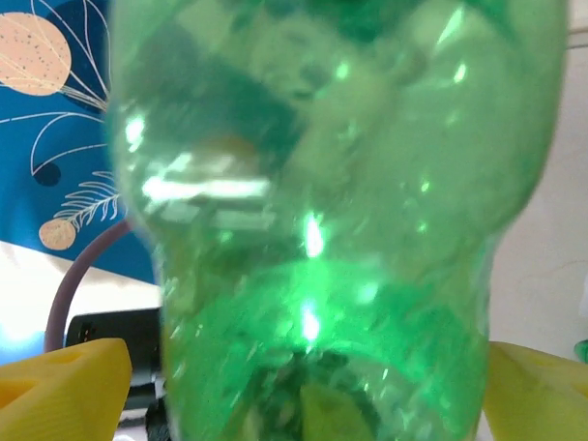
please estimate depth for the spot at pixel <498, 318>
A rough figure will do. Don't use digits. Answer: Forty-eight centimetres
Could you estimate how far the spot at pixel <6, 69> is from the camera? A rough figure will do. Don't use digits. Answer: Fifty centimetres
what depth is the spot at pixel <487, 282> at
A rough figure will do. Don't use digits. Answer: Forty-nine centimetres
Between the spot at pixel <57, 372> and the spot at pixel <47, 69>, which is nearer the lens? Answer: The spot at pixel <57, 372>
